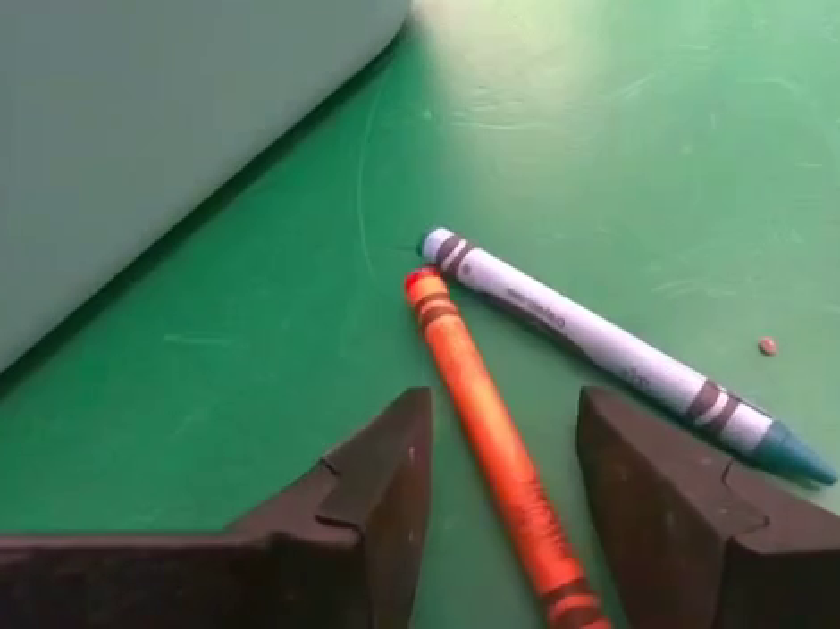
If the photo were mistakenly rotated 180 degrees and then flipped left-to-right, which side of centre would the light blue paper-wrapped crayon at (x=621, y=352) be on, right or left?
[1] left
[2] right
2
If the robot grabbed at the view's centre and missed the light blue paper-wrapped crayon at (x=621, y=352), on which side of the light blue paper-wrapped crayon at (x=621, y=352) did that attempt land, right or left?
[1] right
[2] left
2
